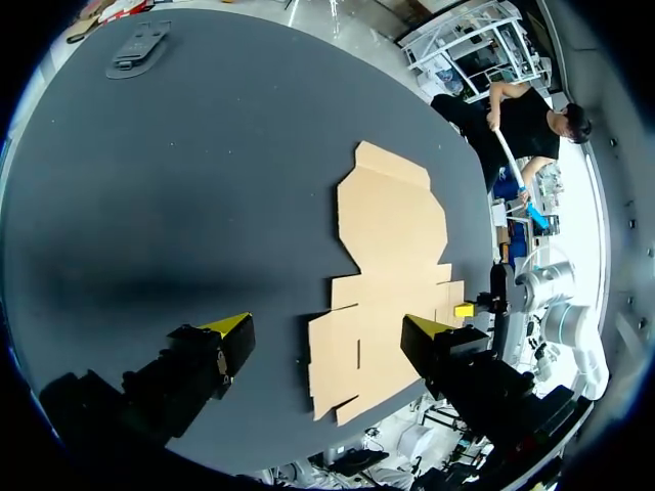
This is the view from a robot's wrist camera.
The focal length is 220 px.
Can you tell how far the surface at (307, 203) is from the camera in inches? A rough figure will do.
9
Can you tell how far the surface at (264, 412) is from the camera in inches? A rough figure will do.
7
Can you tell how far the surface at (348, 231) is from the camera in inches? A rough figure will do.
10
